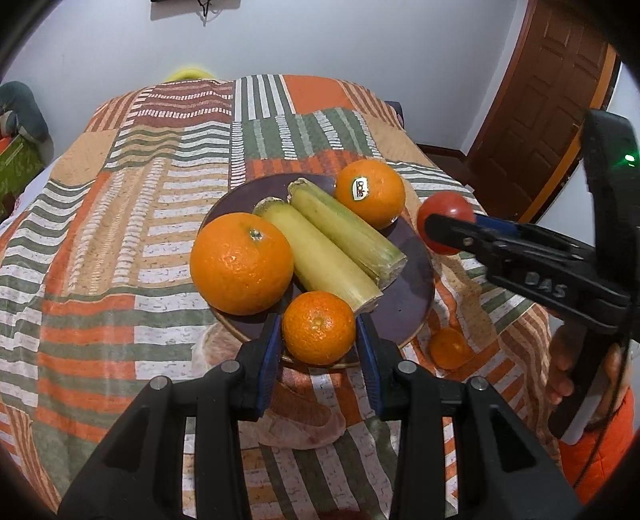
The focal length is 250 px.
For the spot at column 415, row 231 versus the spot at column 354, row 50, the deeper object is the spot at column 354, row 50.
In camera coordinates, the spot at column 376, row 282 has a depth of 16.9 cm.
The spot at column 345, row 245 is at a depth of 17.6 cm.
